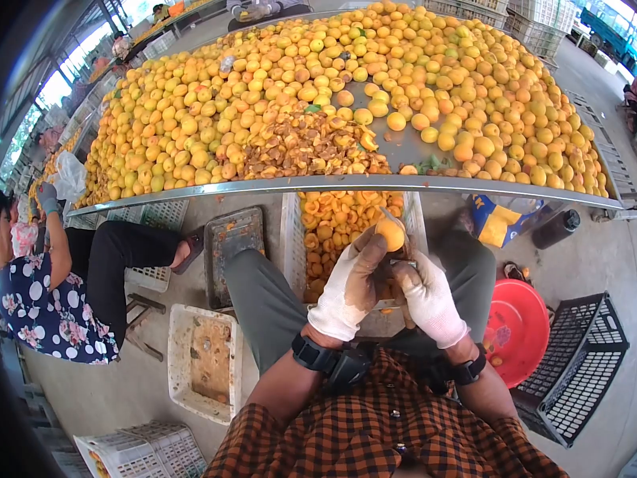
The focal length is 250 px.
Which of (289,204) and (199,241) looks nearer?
(289,204)

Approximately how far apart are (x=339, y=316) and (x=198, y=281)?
87.6cm

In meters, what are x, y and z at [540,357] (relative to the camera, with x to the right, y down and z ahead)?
(0.766, 0.434, 0.515)

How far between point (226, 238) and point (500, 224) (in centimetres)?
109.3

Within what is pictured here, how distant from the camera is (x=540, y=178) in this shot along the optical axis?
35.6 centimetres

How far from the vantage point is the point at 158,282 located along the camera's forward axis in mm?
939

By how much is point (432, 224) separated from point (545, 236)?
530mm

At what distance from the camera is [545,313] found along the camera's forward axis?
0.56 metres

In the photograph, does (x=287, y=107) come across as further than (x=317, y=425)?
Yes

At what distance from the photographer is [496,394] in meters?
0.21

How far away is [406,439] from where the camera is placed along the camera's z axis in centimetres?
17.2

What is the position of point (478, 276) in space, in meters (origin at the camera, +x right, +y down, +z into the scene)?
(0.290, 0.071, 0.375)

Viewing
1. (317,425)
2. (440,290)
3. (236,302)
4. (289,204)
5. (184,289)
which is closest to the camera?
(317,425)

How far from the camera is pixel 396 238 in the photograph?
0.27m

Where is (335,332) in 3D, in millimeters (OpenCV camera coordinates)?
(18, 113, 281)

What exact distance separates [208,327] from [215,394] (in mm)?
289

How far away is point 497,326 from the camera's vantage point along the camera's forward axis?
0.69 metres

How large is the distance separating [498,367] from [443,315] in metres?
0.75

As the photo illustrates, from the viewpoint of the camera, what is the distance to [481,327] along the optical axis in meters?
0.38

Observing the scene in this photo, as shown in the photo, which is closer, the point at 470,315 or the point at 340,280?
the point at 340,280

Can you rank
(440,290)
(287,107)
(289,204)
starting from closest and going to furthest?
(440,290), (287,107), (289,204)

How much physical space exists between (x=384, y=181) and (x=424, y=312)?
25.4 cm

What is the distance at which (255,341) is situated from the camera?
1.426ft
